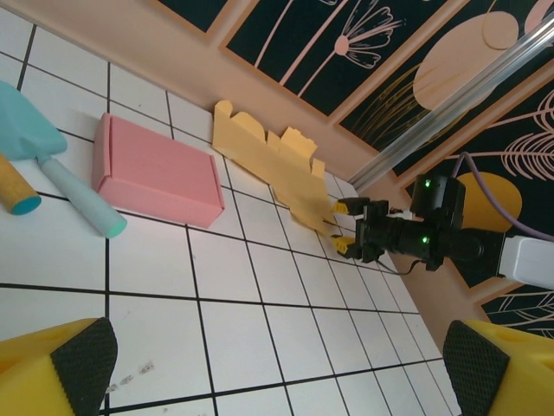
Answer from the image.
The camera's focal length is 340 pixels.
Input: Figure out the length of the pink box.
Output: ~16.3 cm.
